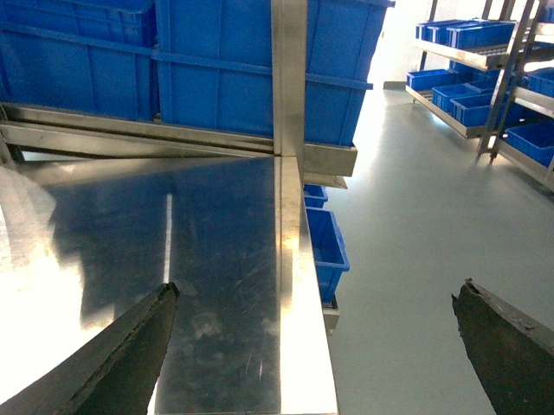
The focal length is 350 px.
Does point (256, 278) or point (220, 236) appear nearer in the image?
point (256, 278)

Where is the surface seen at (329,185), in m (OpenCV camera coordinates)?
(0.117, -0.073, 0.851)

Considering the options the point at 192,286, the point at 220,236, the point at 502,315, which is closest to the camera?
the point at 502,315

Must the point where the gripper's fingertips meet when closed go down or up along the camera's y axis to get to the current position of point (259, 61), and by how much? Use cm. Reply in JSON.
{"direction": "up", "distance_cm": 34.8}

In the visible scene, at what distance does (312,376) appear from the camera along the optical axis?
12.06 inches

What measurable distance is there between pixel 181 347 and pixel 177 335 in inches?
0.65

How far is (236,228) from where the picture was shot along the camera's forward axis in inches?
20.27

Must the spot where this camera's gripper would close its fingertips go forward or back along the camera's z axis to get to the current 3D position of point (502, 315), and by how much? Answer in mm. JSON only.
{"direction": "back", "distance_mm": 21}

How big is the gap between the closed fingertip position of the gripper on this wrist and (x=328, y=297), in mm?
1062

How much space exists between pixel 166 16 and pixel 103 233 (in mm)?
461

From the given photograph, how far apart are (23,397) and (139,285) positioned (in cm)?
36.8

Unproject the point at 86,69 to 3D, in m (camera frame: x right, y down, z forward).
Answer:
(-0.445, -0.332, 0.782)

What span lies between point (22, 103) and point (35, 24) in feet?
0.608

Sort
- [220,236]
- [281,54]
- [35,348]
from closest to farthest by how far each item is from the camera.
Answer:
[35,348] → [220,236] → [281,54]

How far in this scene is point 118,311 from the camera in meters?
0.373

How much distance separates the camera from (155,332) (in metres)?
0.090

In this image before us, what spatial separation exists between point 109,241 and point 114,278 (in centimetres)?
8.6

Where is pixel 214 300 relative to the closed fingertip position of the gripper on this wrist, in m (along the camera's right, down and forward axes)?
(-0.085, 0.073, 0.287)

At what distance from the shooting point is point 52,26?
73.7 centimetres

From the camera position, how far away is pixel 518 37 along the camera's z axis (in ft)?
7.786

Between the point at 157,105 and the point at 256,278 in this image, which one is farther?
the point at 157,105

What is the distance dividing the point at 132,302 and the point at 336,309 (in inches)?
32.92

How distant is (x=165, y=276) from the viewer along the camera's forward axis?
1.388 ft

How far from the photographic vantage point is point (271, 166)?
28.03 inches

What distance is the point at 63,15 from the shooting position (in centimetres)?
72.6

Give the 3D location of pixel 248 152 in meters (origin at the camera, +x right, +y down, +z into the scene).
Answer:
(-0.074, -0.140, 0.771)

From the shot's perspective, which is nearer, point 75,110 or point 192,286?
point 192,286
